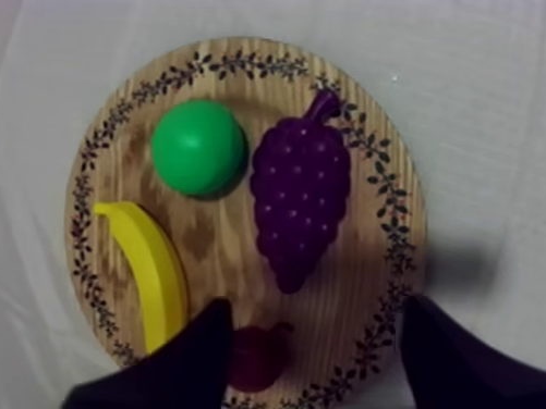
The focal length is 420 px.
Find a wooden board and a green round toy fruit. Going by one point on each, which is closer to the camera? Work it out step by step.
Wooden board: pixel (261, 75), depth: about 32.4 cm
Green round toy fruit: pixel (197, 140), depth: about 28.1 cm
Depths: 28.1 < 32.4
Closer to the camera: green round toy fruit
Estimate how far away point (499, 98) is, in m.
0.284
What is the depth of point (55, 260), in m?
0.392
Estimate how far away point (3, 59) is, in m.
0.410
